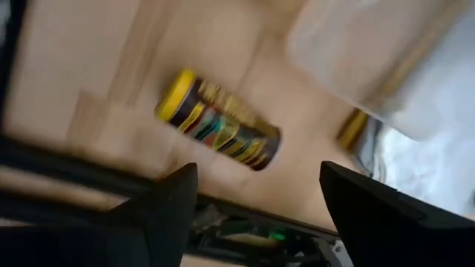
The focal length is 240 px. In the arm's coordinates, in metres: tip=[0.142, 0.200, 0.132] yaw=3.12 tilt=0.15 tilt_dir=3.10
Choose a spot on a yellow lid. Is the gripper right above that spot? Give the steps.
Yellow lid: at (168, 106)
Where the gripper would land: (232, 114)
Error right in the picture: about -0.049 m
Error up in the picture: about 0.011 m
Picture right, in the arm's axes = (cos(yaw), sin(yaw)) = (cos(3.12), sin(3.12)) = (-1.000, 0.022)
Picture up, in the arm's axes = (-sin(yaw), cos(yaw)) = (-0.022, -1.000)
Move = error right * picture right + error up * picture up = -0.049 * (-1.000, 0.022) + 0.011 * (-0.022, -1.000) = (0.049, -0.012) m
Goal = tip + move = (0.142, 0.200) + (0.049, -0.012) = (0.191, 0.188) m
Length of the move = sqrt(0.049^2 + (-0.012)^2) = 0.050 m
Lined up (within 0.02 m)? 0.050 >= 0.02, so no
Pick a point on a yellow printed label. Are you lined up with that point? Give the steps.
Yellow printed label: at (198, 107)
Where the gripper would land: (232, 114)
Error right in the picture: about -0.027 m
Error up in the picture: about 0.008 m
Picture right, in the arm's axes = (cos(yaw), sin(yaw)) = (cos(3.12), sin(3.12)) = (-1.000, 0.022)
Picture up, in the arm's axes = (-sin(yaw), cos(yaw)) = (-0.022, -1.000)
Move = error right * picture right + error up * picture up = -0.027 * (-1.000, 0.022) + 0.008 * (-0.022, -1.000) = (0.027, -0.009) m
Goal = tip + move = (0.142, 0.200) + (0.027, -0.009) = (0.169, 0.191) m
Length of the move = sqrt(0.027^2 + (-0.009)^2) = 0.028 m
Lined up (within 0.02 m)? 0.028 >= 0.02, so no
